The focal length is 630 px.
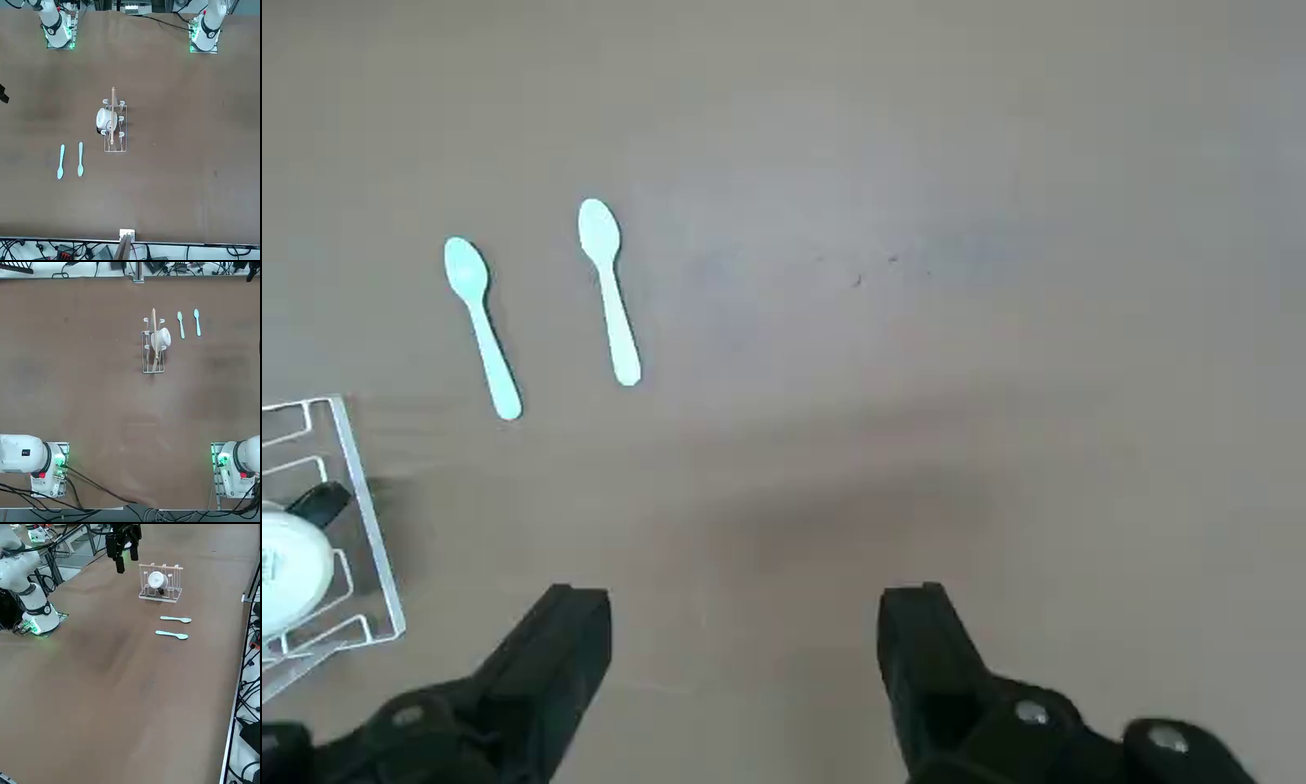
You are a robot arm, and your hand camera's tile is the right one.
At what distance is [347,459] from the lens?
560mm

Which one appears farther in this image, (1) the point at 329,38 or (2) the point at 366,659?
(2) the point at 366,659

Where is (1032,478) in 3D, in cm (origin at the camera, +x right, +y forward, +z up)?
(21.5, 55.5, -7.1)

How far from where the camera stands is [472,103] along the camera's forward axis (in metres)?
0.522

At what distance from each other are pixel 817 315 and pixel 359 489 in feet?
1.438

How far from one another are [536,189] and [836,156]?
0.254 m

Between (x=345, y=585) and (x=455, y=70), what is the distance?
464 millimetres

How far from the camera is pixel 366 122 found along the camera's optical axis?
0.525 metres

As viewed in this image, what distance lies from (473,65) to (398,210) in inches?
5.35

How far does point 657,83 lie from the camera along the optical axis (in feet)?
1.700

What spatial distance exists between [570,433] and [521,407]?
4.7cm

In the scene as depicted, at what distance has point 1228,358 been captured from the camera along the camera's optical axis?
54.0cm

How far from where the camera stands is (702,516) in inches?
22.18

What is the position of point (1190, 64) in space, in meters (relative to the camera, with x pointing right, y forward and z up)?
(0.328, 0.511, 0.273)

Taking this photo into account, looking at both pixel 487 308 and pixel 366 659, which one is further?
pixel 366 659

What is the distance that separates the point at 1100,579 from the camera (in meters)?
0.566

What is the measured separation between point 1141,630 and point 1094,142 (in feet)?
1.421

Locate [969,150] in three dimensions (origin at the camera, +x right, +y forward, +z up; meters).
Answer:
(0.149, 0.521, 0.207)

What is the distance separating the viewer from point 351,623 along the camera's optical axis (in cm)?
57.5

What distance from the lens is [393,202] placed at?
532 millimetres
